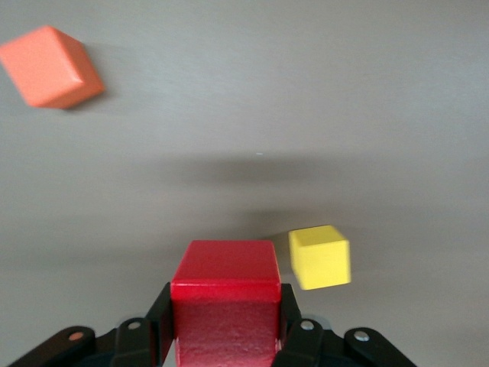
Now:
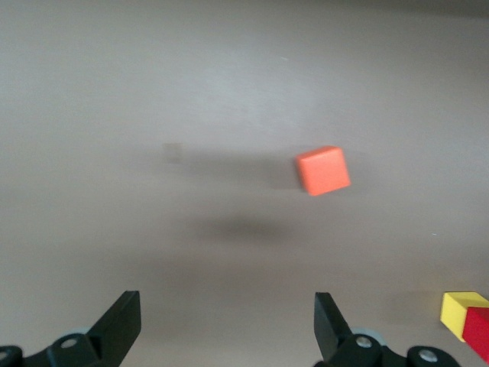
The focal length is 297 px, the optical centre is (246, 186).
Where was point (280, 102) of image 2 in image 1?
out of view
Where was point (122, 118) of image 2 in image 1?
out of view
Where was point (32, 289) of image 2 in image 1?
out of view
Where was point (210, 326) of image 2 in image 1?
out of view
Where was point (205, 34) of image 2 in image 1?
out of view
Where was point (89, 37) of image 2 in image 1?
out of view
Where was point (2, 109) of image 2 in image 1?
out of view
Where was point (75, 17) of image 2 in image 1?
out of view
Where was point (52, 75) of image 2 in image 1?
out of view
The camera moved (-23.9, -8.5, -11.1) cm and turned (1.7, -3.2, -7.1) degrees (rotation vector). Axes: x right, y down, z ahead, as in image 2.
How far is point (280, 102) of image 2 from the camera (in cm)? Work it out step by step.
In image 1: out of view, so can't triangulate
Depth: about 39.1 cm
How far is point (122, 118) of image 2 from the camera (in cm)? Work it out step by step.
In image 1: out of view, so can't triangulate
Depth: about 39.6 cm
